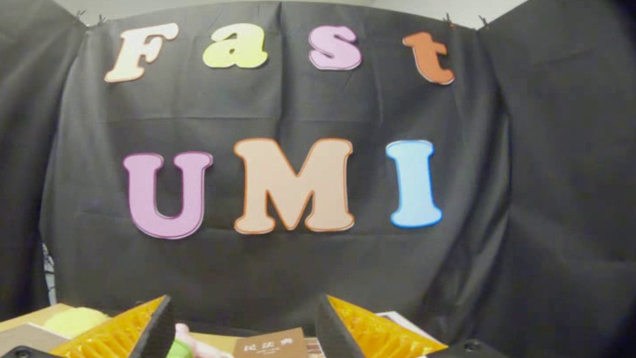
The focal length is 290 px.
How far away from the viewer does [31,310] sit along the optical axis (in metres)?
0.540

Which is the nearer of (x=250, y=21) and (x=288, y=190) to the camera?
(x=288, y=190)

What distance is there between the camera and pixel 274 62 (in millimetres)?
997

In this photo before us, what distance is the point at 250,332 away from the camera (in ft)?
2.598

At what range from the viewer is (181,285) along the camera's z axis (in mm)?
807

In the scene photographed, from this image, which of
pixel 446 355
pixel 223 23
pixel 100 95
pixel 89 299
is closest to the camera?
pixel 446 355

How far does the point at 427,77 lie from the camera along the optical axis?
103.1 centimetres

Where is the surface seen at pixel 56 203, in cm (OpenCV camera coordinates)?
(-94.5, 9.8, 74.2)

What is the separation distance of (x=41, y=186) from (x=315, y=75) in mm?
1143

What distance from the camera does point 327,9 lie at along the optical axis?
3.555ft

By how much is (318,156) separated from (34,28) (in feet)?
4.099

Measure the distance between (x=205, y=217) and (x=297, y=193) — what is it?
0.306 meters

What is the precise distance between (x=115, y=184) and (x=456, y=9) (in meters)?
2.113

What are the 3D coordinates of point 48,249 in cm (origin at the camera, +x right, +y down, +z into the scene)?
(-96.5, 30.0, 68.9)

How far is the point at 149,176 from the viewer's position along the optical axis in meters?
0.869

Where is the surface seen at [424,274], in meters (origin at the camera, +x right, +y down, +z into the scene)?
(0.356, 0.339, 0.848)

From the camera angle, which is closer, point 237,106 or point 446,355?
point 446,355

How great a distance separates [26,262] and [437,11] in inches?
105.92

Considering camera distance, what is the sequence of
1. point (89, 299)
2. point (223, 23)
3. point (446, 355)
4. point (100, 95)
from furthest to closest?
point (223, 23), point (100, 95), point (89, 299), point (446, 355)

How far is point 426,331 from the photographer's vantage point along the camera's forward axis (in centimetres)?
79.4

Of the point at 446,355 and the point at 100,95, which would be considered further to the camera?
the point at 100,95

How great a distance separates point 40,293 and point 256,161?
1023 millimetres

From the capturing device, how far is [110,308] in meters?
0.714
